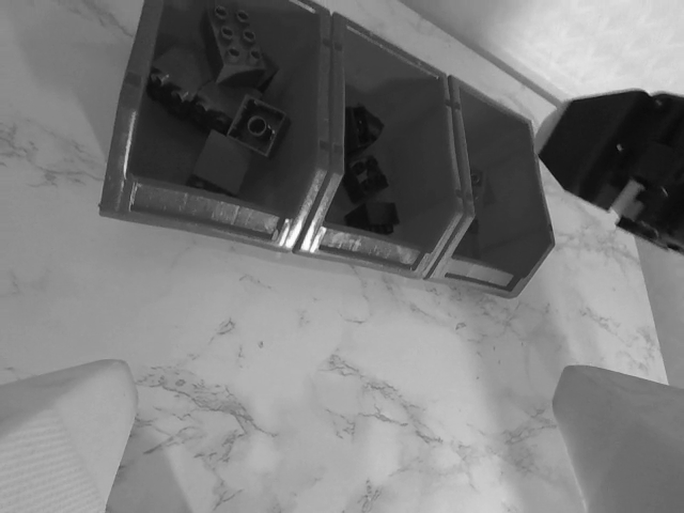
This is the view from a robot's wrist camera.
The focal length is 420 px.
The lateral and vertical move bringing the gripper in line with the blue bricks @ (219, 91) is 8.9 centimetres to the left and 2.9 centimetres up.
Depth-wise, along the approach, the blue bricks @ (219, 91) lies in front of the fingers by 23.6 centimetres.
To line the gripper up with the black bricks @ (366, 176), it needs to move 1.6 centimetres to the right.
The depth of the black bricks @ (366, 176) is 36.0 centimetres.
